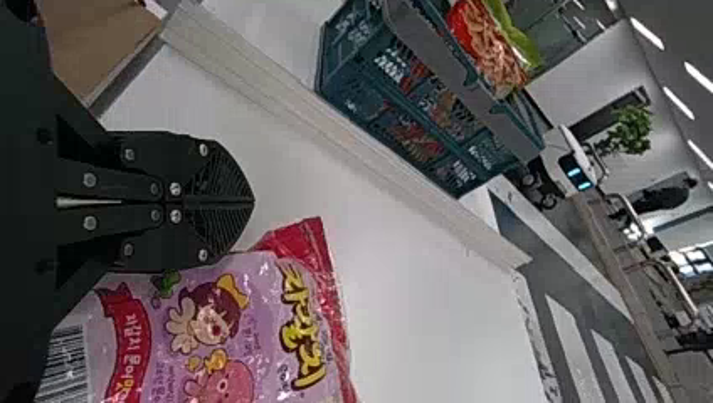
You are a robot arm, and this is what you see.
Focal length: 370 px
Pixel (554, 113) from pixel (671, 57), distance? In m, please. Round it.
3.1m
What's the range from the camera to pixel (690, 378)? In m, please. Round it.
4.8m
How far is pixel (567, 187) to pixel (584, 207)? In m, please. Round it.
3.0m
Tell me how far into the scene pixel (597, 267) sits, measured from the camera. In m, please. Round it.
5.3m
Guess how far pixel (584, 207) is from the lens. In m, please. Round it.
6.6m
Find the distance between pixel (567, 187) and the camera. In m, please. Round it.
4.2m
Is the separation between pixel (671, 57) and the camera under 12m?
yes
